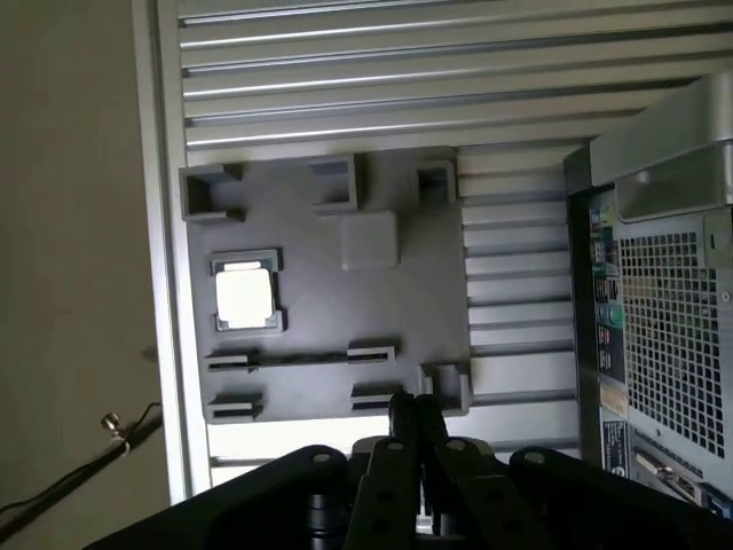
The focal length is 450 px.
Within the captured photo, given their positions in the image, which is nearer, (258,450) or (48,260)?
(258,450)

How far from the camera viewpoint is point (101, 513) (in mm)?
1167

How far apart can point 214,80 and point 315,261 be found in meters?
0.164

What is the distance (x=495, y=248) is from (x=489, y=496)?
0.936 ft

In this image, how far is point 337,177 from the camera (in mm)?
344

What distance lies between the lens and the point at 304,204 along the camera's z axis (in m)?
0.345

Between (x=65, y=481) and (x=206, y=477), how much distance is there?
0.609 ft

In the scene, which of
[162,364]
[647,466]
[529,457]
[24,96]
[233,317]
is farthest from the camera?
[24,96]

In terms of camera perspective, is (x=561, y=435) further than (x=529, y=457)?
Yes

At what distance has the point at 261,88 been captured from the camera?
0.352 metres

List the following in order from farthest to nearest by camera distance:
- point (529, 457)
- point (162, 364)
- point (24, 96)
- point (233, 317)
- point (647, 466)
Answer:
point (24, 96) → point (162, 364) → point (233, 317) → point (647, 466) → point (529, 457)

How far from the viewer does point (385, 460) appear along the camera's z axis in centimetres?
9.9

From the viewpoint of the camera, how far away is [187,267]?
0.353m

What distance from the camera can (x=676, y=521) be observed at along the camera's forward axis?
0.078m

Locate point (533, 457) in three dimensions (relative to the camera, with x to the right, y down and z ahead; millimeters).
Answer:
(38, 41, 102)

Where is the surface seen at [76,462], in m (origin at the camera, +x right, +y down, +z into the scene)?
(-0.758, 0.477, 1.166)

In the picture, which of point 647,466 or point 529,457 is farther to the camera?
point 647,466

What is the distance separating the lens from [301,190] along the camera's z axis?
34.5 cm

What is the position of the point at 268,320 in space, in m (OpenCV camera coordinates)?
(-0.073, 0.030, 0.338)

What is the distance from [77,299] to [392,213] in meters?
1.214

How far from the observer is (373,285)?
13.64 inches

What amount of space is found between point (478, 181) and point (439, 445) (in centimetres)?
27.4

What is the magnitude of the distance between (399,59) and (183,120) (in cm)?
17.6
